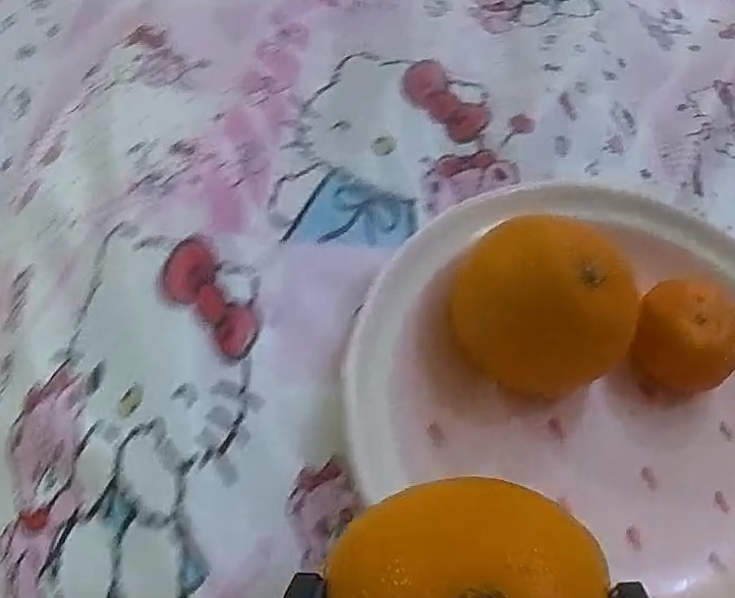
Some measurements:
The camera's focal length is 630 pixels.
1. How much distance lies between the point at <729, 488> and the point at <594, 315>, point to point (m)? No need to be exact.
0.09
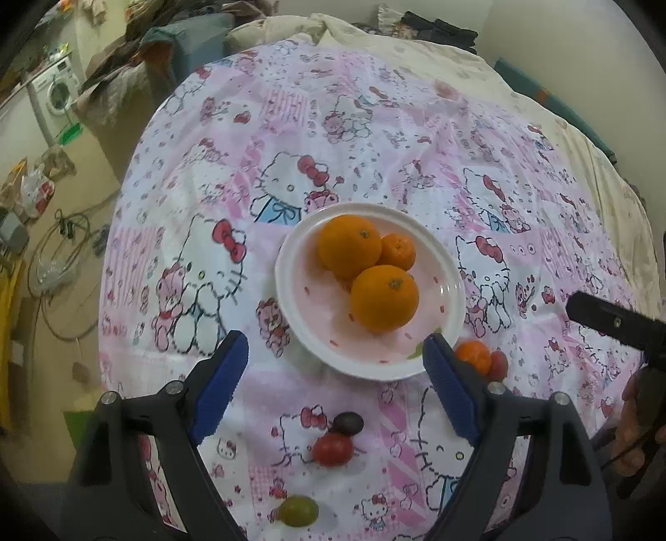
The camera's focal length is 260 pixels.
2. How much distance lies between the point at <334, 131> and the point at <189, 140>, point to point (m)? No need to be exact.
0.23
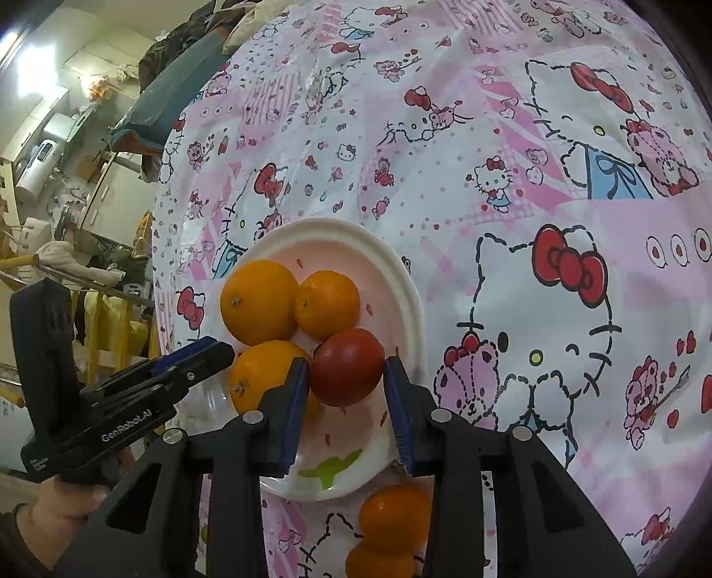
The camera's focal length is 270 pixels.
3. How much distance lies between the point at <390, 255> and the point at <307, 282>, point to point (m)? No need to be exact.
0.05
